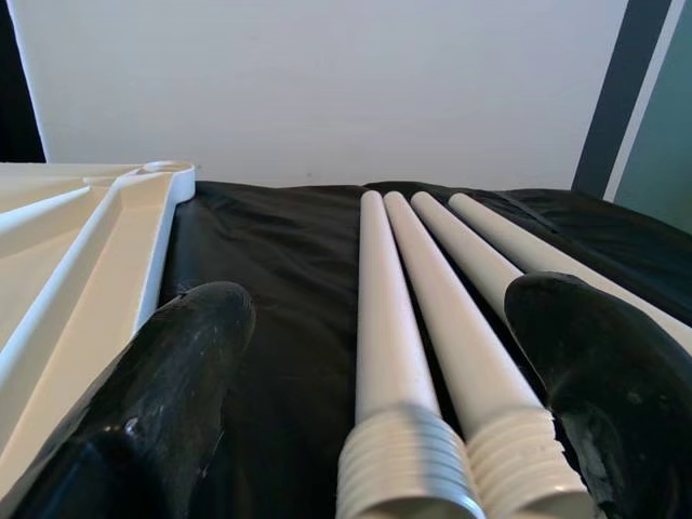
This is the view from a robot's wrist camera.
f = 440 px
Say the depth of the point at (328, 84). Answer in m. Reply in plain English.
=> It's 0.631 metres away.
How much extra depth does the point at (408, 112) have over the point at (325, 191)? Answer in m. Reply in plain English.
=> About 0.104 metres.
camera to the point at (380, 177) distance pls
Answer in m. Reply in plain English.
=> About 0.696 metres from the camera.
